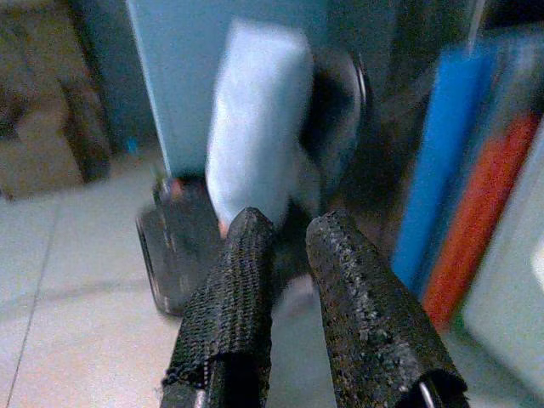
**How far is pixel (297, 158) from where the picture was taken (inches)? Return JSON.**
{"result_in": 25.4}

**Distance of pixel (297, 104) from the lens (inches)? Return JSON.**
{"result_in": 22.5}

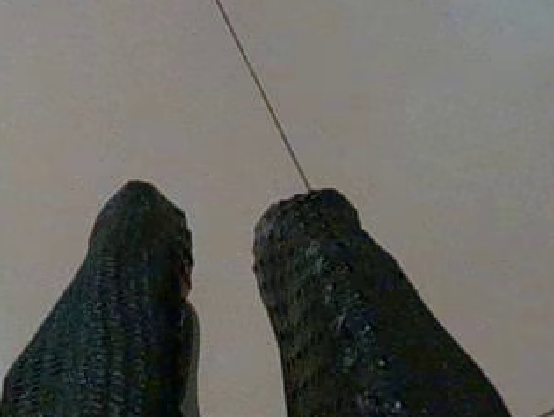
**How far is pixel (182, 81) from where the picture was taken (inches)? Return JSON.**
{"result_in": 26.7}

**Distance of pixel (352, 226) from the lens (inches)? Return JSON.**
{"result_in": 3.5}

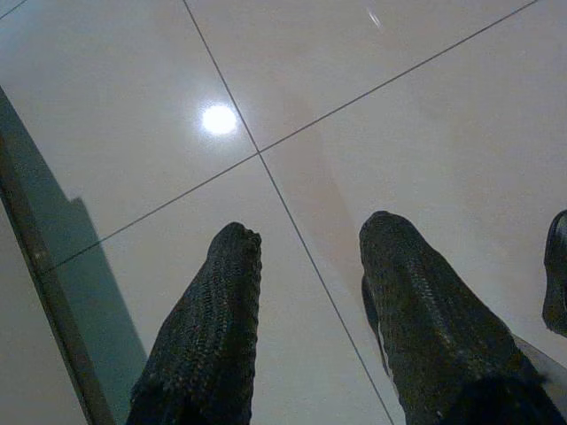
**How far is pixel (432, 74) from where the picture was taken (inches)? Return JSON.**
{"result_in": 25.3}

**Distance of pixel (291, 150) from the lens (inches)? Return JSON.**
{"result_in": 26.5}

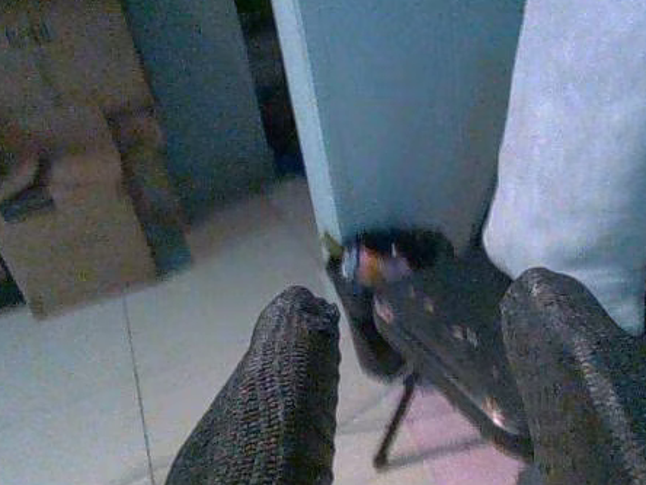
**How far is pixel (345, 187) from where the picture was taken (inches)? Return JSON.**
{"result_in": 48.6}

**Distance of pixel (633, 262) from the lens (inches)? Return JSON.**
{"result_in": 25.8}

